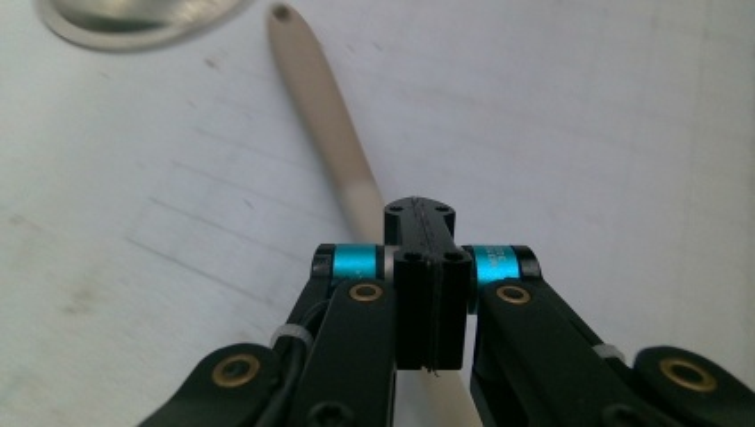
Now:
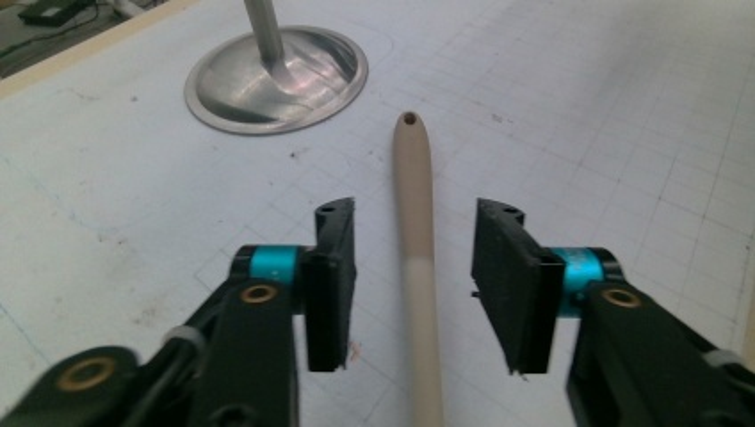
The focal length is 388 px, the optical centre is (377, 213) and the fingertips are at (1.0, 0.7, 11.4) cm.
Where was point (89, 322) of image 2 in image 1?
[6, 326]
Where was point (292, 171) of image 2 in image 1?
[216, 82]
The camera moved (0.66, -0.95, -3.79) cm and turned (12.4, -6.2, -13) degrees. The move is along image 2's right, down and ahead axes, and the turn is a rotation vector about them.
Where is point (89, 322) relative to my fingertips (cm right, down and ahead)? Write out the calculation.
Same point in image 1: (6, 326)
Lens distortion: small
Corrected for the turn = (6, 326) rotated by (-12.4, 6.2, 13) degrees = (36, 325)
Shift in x = 36 - 89 = -53 px
Pixels from centre = 36 - 377 = -341 px
Depth = (focal length * move right - pixels from centre * move ahead) / shift = (388 * 0.66 - (-341) * (-3.79)) / (-53) = (256.08 - 1292.39) / (-53) = -1036.31 / (-53) = 19.6 cm
Right of the camera ≈ -14.8 cm
Down from the camera ≈ 5.7 cm
From the fingertips = (right, down, depth) - fingertips = (-14.8, 5.7, 19.6) - (1.0, 0.7, 11.4) = (-15.8, 5.0, 8.2) cm
Between the fingers? no
